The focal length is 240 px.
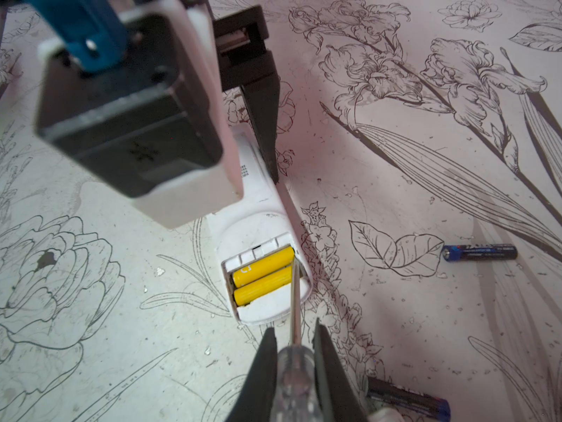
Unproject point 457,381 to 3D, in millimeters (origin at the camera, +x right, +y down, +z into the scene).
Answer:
(101, 91, 132)

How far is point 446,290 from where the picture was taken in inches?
5.91

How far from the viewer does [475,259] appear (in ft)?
0.489

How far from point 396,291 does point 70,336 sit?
222 millimetres

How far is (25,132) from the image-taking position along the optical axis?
0.259m

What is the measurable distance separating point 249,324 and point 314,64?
241 mm

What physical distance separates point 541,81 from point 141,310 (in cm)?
38.3

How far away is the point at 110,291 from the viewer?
18.0 centimetres

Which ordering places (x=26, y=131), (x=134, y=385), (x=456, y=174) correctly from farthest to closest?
(x=26, y=131), (x=456, y=174), (x=134, y=385)

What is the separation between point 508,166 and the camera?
0.581 ft

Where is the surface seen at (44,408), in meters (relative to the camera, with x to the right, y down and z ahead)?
(-0.144, 0.112, 0.156)

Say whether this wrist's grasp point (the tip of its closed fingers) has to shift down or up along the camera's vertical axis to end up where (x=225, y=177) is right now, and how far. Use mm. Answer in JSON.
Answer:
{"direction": "up", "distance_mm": 58}

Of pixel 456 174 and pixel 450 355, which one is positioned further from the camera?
pixel 456 174

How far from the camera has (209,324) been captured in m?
0.162

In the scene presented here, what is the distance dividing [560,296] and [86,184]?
36.4 centimetres

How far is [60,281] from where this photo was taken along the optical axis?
188mm

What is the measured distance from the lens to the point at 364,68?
9.37 inches

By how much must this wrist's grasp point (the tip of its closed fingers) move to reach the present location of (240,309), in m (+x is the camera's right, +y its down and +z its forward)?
(-0.029, 0.009, 0.057)

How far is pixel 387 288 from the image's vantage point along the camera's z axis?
0.510 ft

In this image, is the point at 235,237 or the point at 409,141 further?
the point at 409,141

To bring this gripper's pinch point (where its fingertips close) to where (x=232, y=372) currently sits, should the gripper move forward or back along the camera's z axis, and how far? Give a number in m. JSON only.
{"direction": "forward", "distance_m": 0.054}

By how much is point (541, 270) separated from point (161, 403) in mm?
252

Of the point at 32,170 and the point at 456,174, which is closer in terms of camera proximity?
the point at 456,174

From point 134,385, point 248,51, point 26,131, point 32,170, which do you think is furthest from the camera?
point 26,131

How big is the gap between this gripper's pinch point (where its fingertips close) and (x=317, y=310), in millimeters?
65

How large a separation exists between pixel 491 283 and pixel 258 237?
15.5cm

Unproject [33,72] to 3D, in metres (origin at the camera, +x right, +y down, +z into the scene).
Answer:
(-0.299, -0.157, 0.301)
